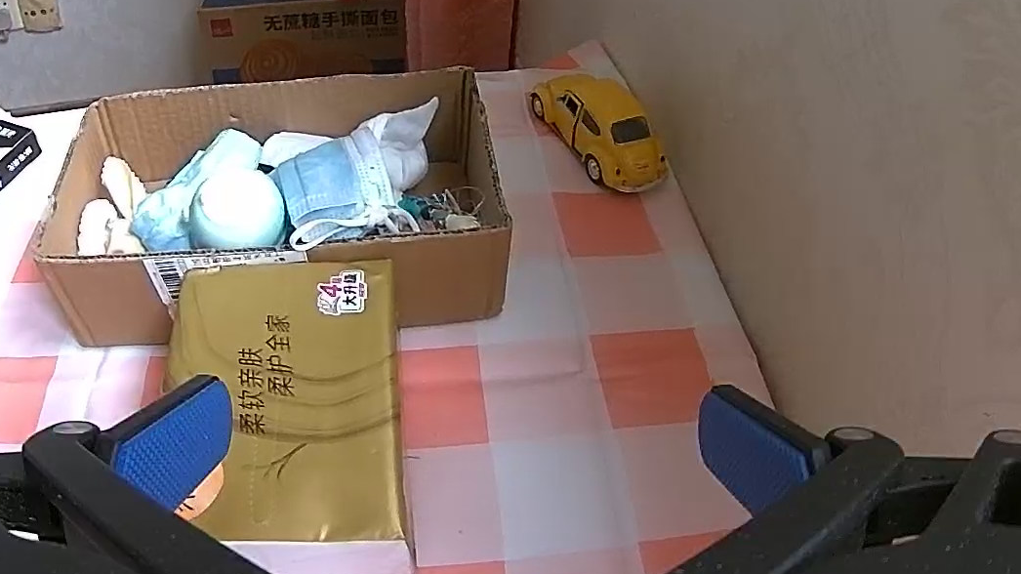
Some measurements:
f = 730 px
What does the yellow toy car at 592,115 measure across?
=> 5.1 cm
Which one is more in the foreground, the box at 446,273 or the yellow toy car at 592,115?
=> the box
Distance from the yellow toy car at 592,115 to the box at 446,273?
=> 16.3 cm
